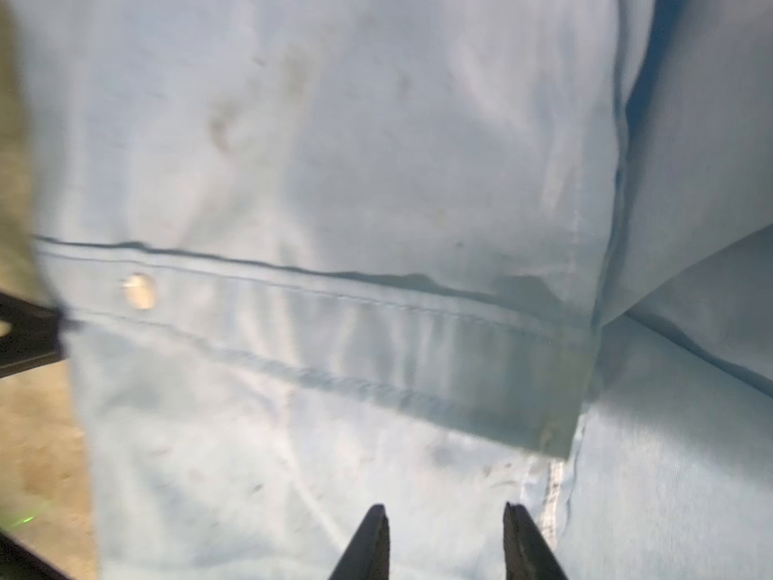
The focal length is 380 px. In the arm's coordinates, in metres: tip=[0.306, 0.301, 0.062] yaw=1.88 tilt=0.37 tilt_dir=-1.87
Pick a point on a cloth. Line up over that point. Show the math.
Cloth: at (415, 187)
Spot straight below the gripper: (472, 440)
Offset right in the picture ≈ -0.015 m
Offset up in the picture ≈ 0.076 m
Picture right, in the arm's axes = (cos(yaw), sin(yaw)) = (cos(1.88), sin(1.88)) = (-0.304, 0.953)
Picture up, in the arm's axes = (-sin(yaw), cos(yaw)) = (-0.953, -0.304)
Move = offset right * picture right + offset up * picture up = -0.015 * (-0.304, 0.953) + 0.076 * (-0.953, -0.304) = (-0.068, -0.037) m
Target = tip + move = (0.306, 0.301) + (-0.068, -0.037) = (0.238, 0.264) m
Distance to move = sqrt((-0.068)^2 + (-0.037)^2) = 0.077 m
Already lined up (within 0.02 m)? 0.077 >= 0.02, so no
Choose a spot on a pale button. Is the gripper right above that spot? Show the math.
Pale button: at (140, 290)
Spot straight below the gripper: (472, 440)
Offset right in the picture ≈ -0.117 m
Offset up in the picture ≈ 0.045 m
Picture right, in the arm's axes = (cos(yaw), sin(yaw)) = (cos(1.88), sin(1.88)) = (-0.304, 0.953)
Picture up, in the arm's axes = (-sin(yaw), cos(yaw)) = (-0.953, -0.304)
Move = offset right * picture right + offset up * picture up = -0.117 * (-0.304, 0.953) + 0.045 * (-0.953, -0.304) = (-0.007, -0.125) m
Target = tip + move = (0.306, 0.301) + (-0.007, -0.125) = (0.299, 0.176) m
Distance to move = sqrt((-0.007)^2 + (-0.125)^2) = 0.125 m
Lined up (within 0.02 m)? 0.125 >= 0.02, so no
